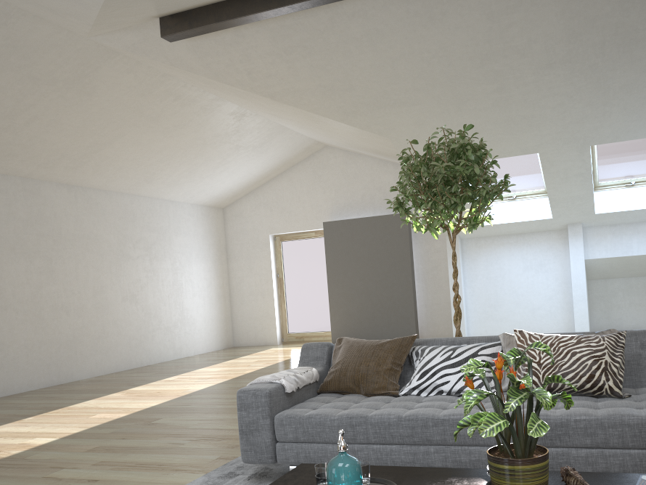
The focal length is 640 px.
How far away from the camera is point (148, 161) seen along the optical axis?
9.80 metres

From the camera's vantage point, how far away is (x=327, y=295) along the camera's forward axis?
12348 mm

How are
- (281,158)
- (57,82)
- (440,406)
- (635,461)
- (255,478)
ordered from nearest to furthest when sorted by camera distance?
(635,461), (440,406), (255,478), (57,82), (281,158)

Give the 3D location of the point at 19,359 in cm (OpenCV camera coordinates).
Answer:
(-384, 149, 831)

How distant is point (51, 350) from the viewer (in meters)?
8.77

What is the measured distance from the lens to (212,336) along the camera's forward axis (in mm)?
12241

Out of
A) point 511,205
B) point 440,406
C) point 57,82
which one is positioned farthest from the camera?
point 511,205

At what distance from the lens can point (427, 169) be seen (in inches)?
162

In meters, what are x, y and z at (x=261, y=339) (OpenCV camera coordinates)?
(-1.21, 1.91, 12.65)

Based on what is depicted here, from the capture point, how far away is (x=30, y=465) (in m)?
4.33

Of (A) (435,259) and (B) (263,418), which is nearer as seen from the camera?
(B) (263,418)

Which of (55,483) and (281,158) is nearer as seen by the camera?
(55,483)

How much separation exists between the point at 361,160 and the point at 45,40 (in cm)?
640

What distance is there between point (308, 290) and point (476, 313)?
3.62 m

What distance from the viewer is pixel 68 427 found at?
560 centimetres

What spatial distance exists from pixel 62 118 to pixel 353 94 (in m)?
3.45

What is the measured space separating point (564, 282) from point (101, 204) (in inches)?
280

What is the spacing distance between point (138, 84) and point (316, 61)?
2.39 metres

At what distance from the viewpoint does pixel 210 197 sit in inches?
481

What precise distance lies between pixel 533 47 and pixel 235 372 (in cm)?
538

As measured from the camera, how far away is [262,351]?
1130cm

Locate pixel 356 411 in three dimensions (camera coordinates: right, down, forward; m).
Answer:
(0.16, 0.84, 3.15)

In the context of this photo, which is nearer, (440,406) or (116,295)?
(440,406)
